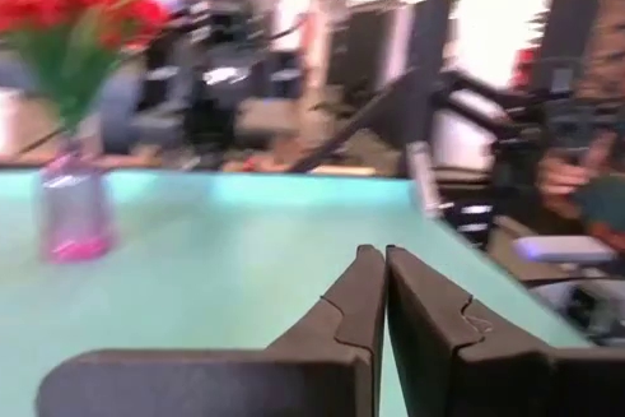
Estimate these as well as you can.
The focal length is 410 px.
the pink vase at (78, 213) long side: 12.6 cm
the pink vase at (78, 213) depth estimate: 41.2 cm
